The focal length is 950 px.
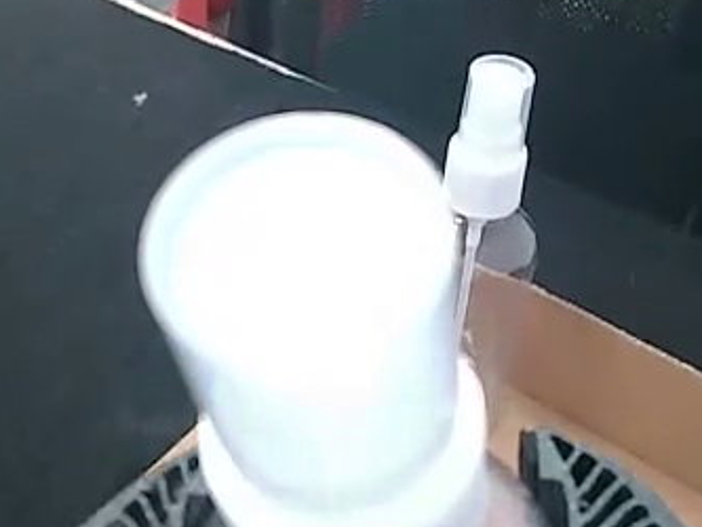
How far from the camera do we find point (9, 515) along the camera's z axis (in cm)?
30.4

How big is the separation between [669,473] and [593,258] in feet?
0.331

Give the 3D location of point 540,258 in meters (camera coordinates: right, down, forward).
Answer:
(0.078, -0.002, 0.389)

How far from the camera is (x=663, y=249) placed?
393 mm

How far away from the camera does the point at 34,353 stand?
0.347m

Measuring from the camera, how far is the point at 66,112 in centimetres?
43.7

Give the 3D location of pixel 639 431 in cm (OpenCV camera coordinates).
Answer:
(9.9, 5.7, 32.2)

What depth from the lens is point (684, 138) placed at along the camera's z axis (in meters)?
0.612

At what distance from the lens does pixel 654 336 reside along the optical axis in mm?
361

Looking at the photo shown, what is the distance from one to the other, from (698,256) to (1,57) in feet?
1.081

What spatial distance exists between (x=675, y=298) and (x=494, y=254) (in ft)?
0.411

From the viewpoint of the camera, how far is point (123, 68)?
0.459 m

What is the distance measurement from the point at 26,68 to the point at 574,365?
29.3cm

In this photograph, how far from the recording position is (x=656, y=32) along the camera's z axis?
0.575m

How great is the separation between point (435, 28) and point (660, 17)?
14.8 cm

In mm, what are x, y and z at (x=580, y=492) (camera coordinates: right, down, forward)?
(26, 26, 108)

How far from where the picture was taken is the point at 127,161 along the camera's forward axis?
41.6 cm

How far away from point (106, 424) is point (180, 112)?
0.544 feet
